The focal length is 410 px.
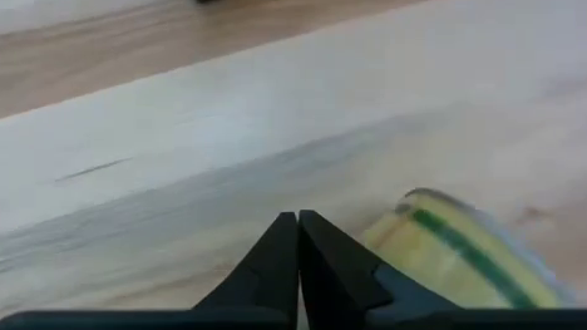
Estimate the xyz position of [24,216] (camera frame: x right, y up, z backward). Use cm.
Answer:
(-10.4, -2.0, -14.9)

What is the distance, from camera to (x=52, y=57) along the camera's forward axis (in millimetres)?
155

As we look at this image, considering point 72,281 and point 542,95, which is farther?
point 542,95

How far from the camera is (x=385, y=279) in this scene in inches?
2.73

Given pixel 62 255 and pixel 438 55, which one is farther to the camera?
pixel 438 55

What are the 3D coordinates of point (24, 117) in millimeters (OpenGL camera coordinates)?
(-107, 19, -151)

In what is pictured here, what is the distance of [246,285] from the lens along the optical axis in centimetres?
6.5

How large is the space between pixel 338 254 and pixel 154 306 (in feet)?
0.337

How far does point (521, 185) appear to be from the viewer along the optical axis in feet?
0.573

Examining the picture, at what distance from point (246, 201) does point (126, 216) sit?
47 mm

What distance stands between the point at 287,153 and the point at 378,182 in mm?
38

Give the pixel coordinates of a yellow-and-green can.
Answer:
(468, 260)

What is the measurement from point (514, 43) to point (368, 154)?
0.265 feet

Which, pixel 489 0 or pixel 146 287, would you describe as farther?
pixel 489 0

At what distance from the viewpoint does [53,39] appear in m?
0.155

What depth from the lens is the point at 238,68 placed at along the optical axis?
0.164 m

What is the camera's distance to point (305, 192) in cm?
16.3

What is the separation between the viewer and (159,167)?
15.7 cm
